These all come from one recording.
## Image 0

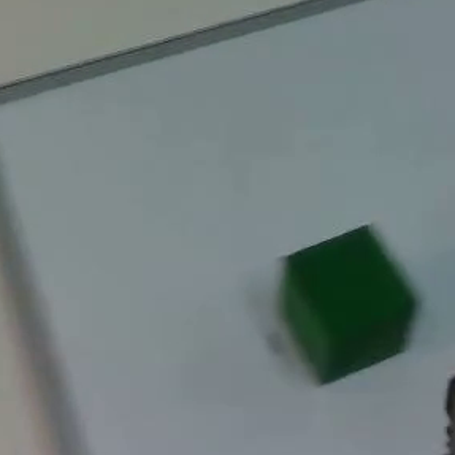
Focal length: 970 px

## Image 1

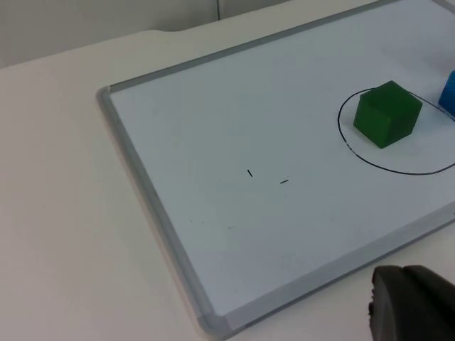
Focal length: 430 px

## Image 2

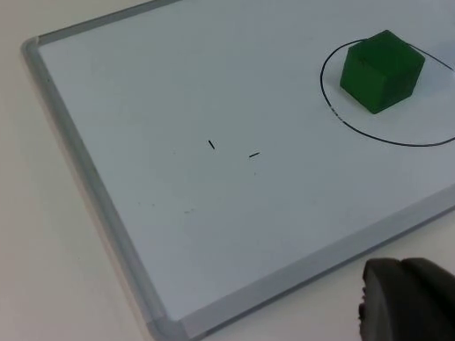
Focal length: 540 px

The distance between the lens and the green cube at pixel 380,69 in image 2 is 49 cm.
